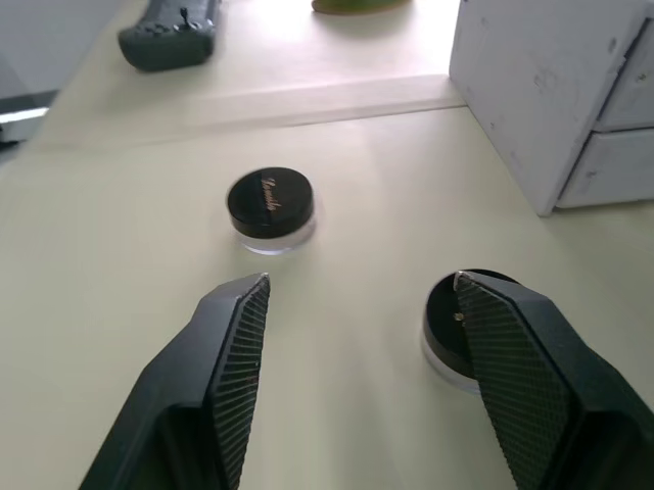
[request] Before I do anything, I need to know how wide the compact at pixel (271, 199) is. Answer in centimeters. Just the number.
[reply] 5
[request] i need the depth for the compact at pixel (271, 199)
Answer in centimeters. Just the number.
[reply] 23
